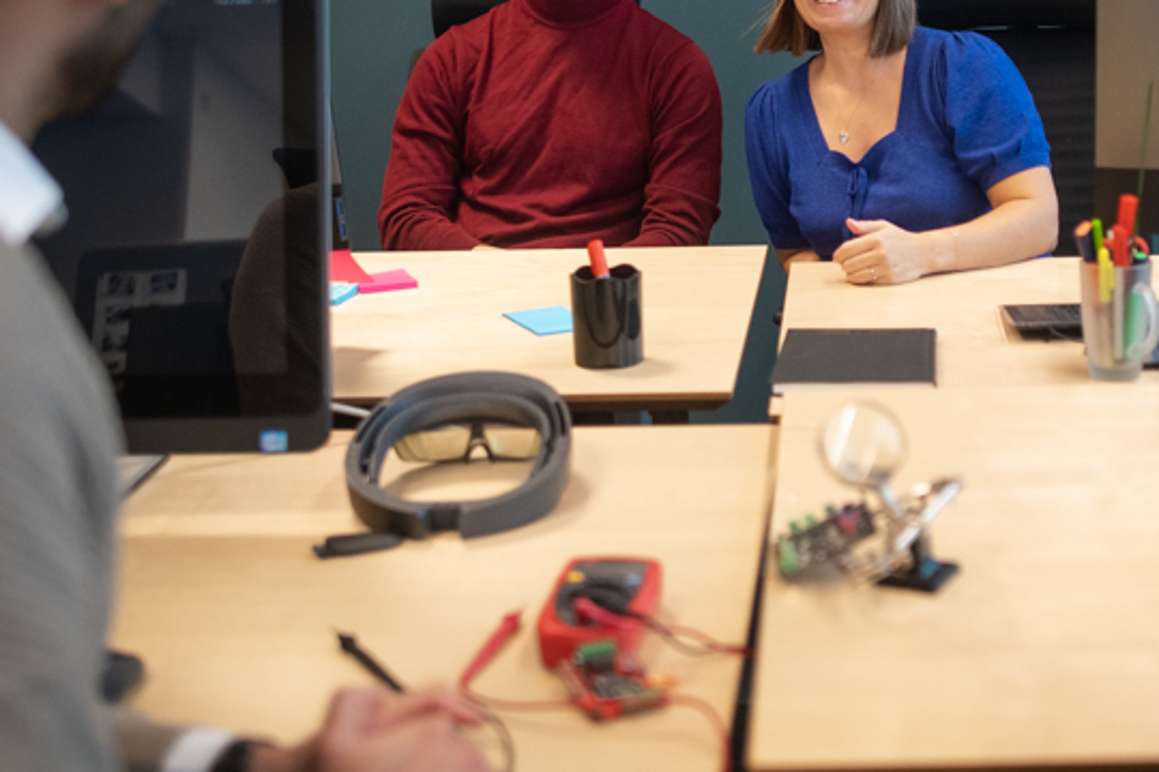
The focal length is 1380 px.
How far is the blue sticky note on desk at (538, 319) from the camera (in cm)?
177.8
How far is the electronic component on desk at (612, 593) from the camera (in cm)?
95.7
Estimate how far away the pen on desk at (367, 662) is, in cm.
93.8
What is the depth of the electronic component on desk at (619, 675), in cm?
88.9
